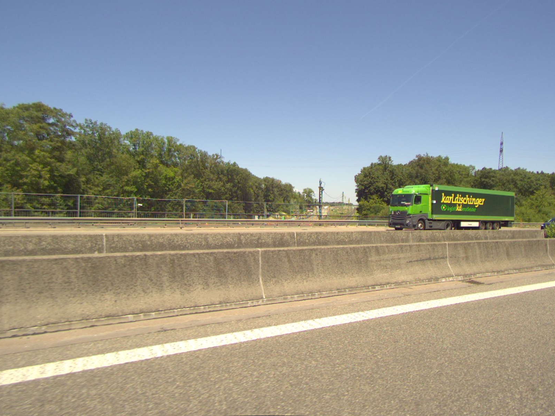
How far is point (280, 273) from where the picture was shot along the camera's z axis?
5748mm

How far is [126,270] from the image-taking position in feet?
14.8

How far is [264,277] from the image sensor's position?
18.5 ft

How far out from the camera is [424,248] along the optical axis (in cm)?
782

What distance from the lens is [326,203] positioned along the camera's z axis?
108ft

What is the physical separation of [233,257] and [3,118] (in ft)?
204

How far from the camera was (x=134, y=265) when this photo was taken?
15.2 ft

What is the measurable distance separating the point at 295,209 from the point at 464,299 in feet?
82.0

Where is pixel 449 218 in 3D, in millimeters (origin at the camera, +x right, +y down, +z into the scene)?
(15575, 895, 31508)

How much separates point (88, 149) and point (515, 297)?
85.1m

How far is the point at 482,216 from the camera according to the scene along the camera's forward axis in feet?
114

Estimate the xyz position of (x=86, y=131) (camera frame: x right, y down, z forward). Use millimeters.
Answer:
(-43888, -16812, 77308)

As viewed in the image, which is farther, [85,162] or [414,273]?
[85,162]

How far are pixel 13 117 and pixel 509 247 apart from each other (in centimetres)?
6485

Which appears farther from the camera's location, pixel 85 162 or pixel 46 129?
pixel 85 162

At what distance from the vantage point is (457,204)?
104 feet

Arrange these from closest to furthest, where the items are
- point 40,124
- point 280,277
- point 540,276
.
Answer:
point 280,277 → point 540,276 → point 40,124

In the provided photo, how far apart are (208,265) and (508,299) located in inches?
206

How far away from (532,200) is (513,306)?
84992mm

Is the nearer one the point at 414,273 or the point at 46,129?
the point at 414,273

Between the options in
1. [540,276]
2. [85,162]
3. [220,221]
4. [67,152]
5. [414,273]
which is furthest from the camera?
[85,162]

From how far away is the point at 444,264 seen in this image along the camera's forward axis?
26.6 ft

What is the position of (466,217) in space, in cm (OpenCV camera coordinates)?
(1790, 89, 3287)
